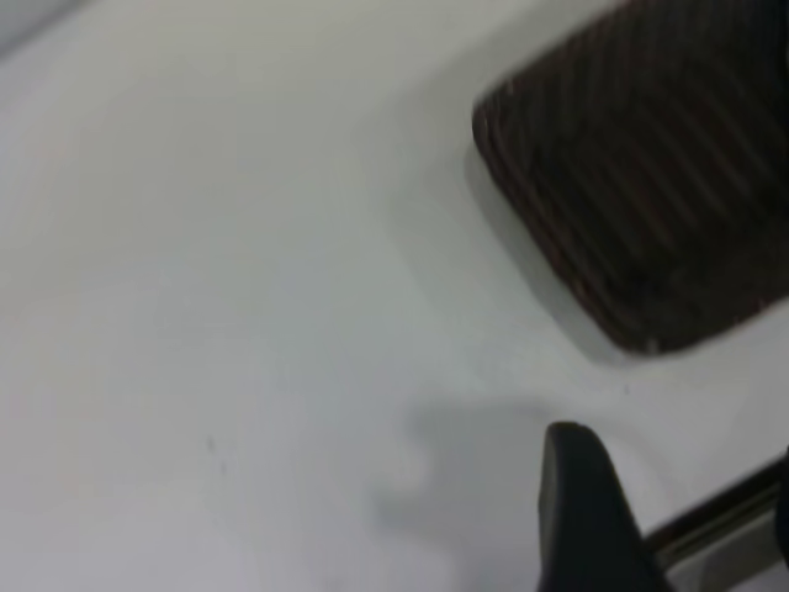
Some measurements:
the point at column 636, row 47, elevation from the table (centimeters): 6.3
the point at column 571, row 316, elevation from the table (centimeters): 0.0
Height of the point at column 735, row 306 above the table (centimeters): 9.9
